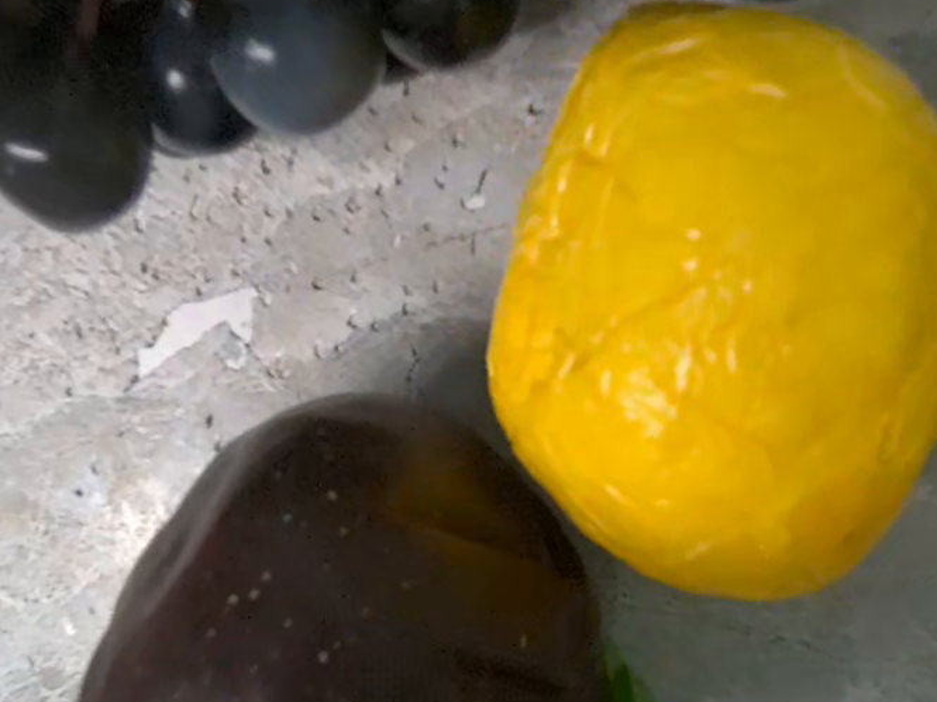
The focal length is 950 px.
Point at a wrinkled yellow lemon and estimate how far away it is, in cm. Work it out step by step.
Location: (747, 337)
Endpoints: (559, 121), (917, 474)
Span in the image = √((917 − 559)² + (474 − 121)²) = 503 px
Actual span ≈ 4.4 cm
Depth = focal length × actual span / span in the image = 950 × 4.4 / 503 = 8.3 cm
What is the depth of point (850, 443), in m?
0.081
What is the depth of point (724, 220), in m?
0.076
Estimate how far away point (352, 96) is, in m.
0.101
